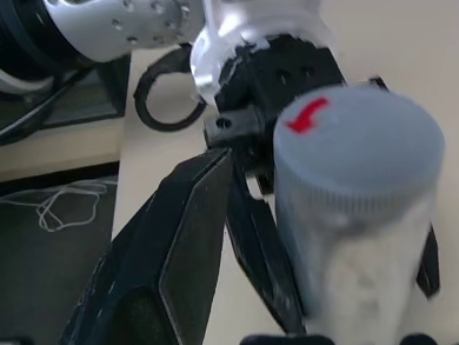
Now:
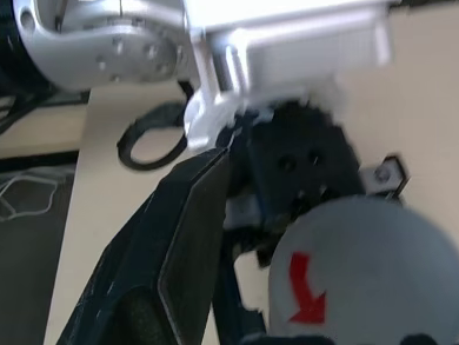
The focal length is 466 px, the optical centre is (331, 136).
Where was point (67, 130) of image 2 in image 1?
[107, 142]
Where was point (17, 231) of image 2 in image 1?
[65, 241]
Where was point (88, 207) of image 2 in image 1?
[124, 185]
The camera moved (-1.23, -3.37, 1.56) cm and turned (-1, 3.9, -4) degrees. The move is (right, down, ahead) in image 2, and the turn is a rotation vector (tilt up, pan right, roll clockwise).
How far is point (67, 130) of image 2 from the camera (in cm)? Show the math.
In image 1: (107, 142)
Lens distortion: small
With the camera's turn undone = (107, 142) rotated by (1, -3.9, 4) degrees = (67, 117)
Parallax in y = 117 − 130 = -13 px
Pixels from centre = 117 − 136 = -19 px
Depth = (focal length × move down − pixels from centre × move ahead) ÷ parallax = (466 × (-3.37) − (-19) × 1.56) ÷ (-13) = (-1570.42 − (-29.64)) ÷ (-13) = -1540.78 ÷ (-13) = 118.5 cm
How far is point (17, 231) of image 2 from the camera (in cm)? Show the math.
In image 1: (65, 241)
Lens distortion: too large to triangulate
Depth ≈ 110.8 cm
